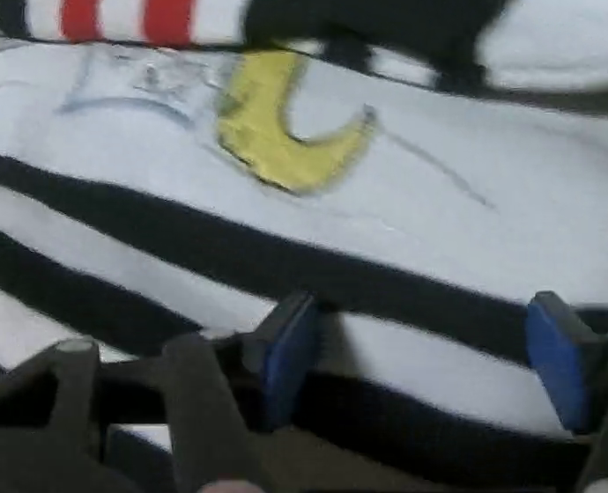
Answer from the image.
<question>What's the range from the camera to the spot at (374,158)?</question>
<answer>187 mm</answer>
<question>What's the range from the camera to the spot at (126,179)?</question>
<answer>196 mm</answer>
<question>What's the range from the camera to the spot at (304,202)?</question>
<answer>183 mm</answer>
